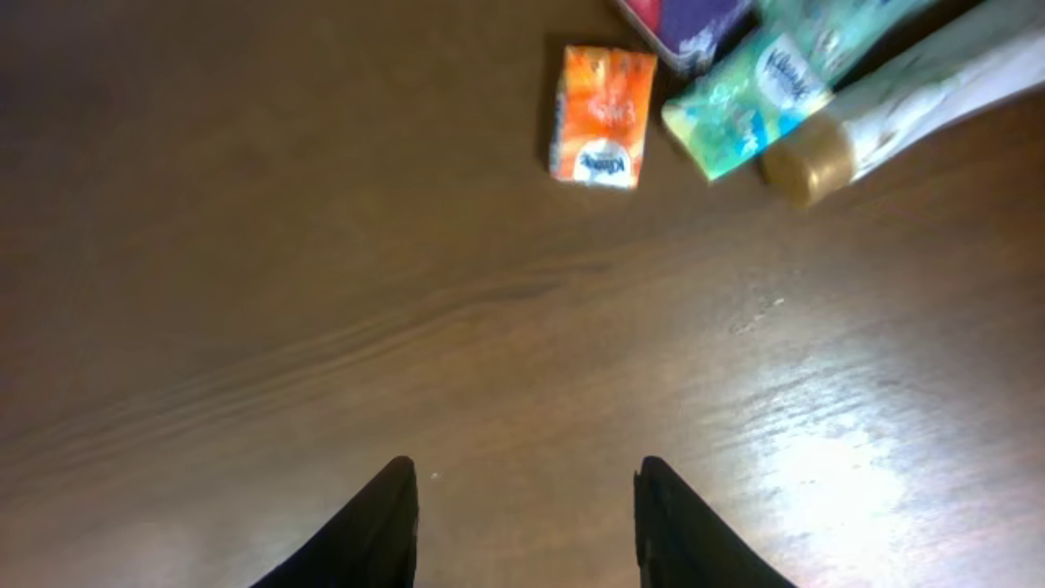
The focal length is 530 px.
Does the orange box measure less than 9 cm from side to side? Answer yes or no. yes
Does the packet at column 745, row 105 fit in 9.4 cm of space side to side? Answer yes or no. yes
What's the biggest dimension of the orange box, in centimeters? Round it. 8 cm, roughly.
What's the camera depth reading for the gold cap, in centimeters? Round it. It's 29 cm away.
